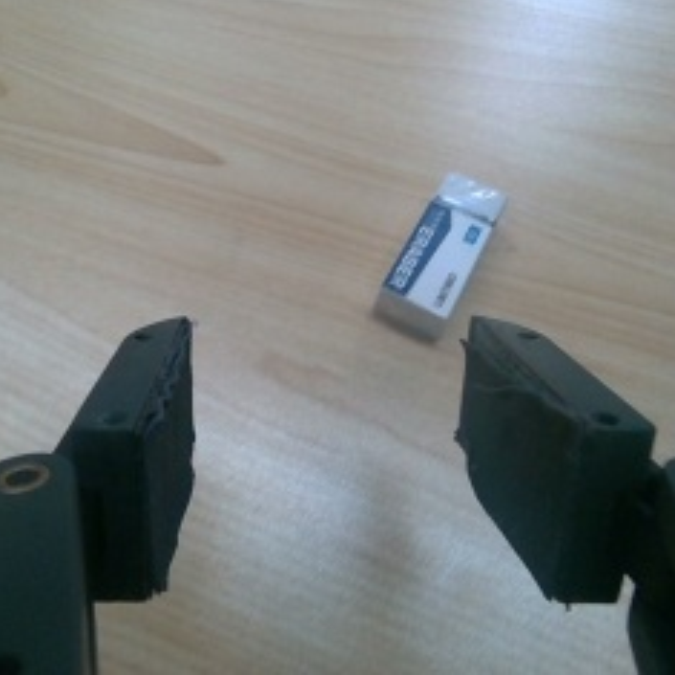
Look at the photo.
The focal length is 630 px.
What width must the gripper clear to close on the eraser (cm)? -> About 1.7 cm across.
